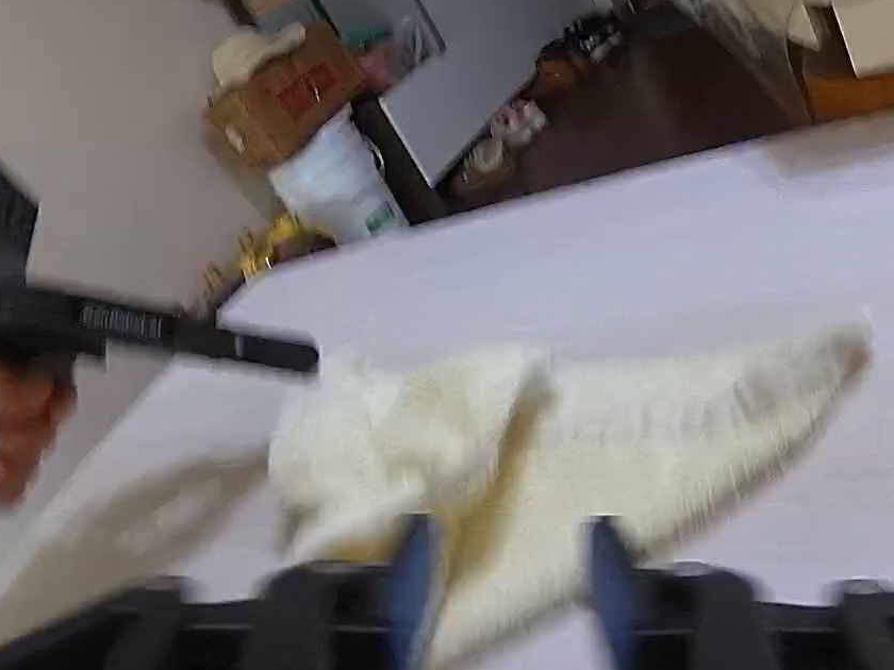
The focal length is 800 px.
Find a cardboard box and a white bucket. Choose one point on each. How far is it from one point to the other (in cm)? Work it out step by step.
Cardboard box: at (276, 113), depth ≈ 200.7 cm
White bucket: at (334, 185), depth ≈ 214.0 cm
Difference in the image plane ≈ 22.9 cm
Depth difference = 214.0 − 200.7 = 13.3 cm
Total distance = √(difference in the image plane² + depth difference²) = √(22.9² + 13.3²) = 26.5 cm
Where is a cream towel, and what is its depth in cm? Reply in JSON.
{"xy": [512, 449], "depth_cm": 30.7}
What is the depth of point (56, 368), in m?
0.330
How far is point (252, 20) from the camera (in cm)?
230.3
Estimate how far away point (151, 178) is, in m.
1.977
